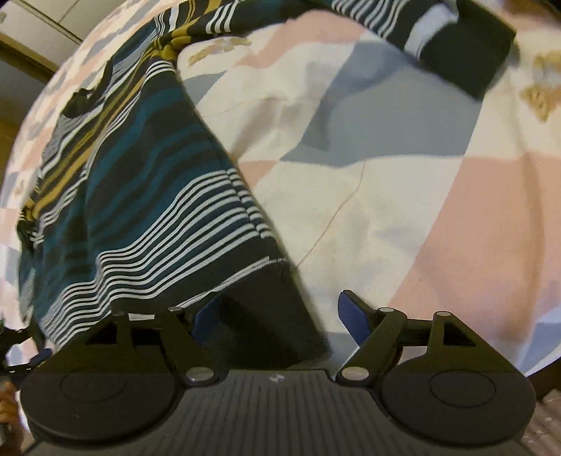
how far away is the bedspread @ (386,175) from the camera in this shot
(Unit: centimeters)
16.5 cm.
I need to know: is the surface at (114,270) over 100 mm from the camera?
Yes.
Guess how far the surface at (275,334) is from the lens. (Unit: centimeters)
15.1 cm.
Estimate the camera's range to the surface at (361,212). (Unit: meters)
0.168 m.
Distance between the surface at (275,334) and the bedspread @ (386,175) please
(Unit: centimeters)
12.6 cm.
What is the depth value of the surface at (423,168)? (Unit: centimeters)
15.4 cm.
